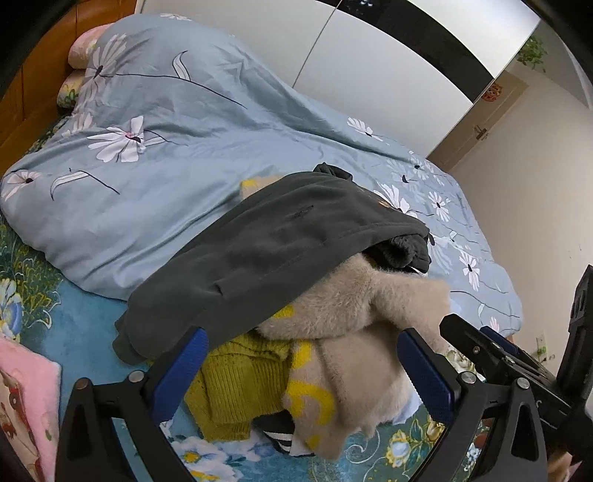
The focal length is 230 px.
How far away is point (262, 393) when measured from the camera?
22.3 centimetres

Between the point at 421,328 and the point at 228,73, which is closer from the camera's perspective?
the point at 421,328

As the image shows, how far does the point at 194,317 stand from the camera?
0.194 m

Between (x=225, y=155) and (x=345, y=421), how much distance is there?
50.4 centimetres

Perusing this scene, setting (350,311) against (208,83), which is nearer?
(350,311)

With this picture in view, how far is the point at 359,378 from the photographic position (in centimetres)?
22.3

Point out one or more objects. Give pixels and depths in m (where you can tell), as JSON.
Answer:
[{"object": "pink pillow", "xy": [22, 400]}, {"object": "fluffy beige sweater", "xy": [363, 315], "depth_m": 0.213}, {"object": "dark grey garment", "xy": [281, 237]}, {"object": "olive-yellow knit", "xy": [237, 377], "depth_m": 0.218}]

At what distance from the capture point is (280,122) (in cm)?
57.5

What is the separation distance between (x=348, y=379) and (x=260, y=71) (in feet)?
2.256

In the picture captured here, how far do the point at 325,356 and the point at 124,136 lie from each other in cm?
55.5

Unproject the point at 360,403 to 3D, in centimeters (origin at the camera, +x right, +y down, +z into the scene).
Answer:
(7.1, 16.9, 21.7)

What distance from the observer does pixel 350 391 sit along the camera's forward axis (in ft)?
0.704

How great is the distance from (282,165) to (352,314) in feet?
1.246

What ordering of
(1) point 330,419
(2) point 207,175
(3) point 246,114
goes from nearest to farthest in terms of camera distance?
(1) point 330,419
(2) point 207,175
(3) point 246,114

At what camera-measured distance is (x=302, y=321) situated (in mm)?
216

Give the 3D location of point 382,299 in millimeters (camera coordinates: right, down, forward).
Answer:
(81, 41, 208)

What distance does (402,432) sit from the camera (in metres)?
0.350

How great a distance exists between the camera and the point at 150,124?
36.2 cm
